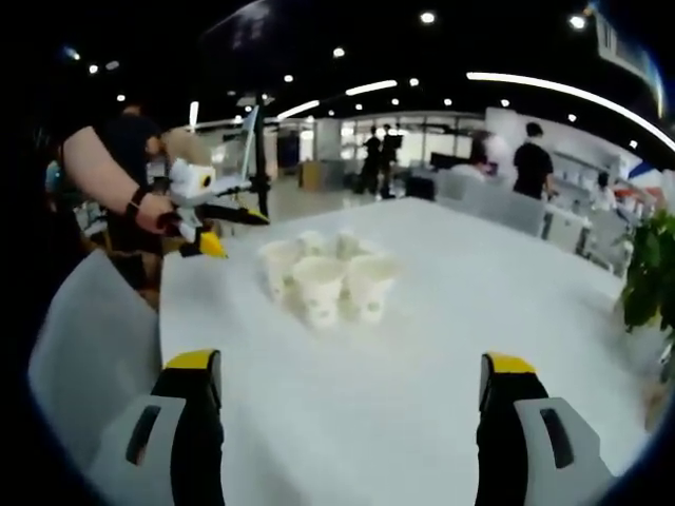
### Please tell me whether the spot at (203, 307) or the spot at (532, 286) is farther from the camera.
The spot at (532, 286).

### ok so the table at (455, 317) and the spot at (427, 177), which one is further away from the camera in this shot
The spot at (427, 177).

### Tell me if the spot at (330, 314) is farther away than the spot at (437, 306).
No.

### Is the spot at (500, 181) or the spot at (402, 105) the nearer one?
The spot at (500, 181).

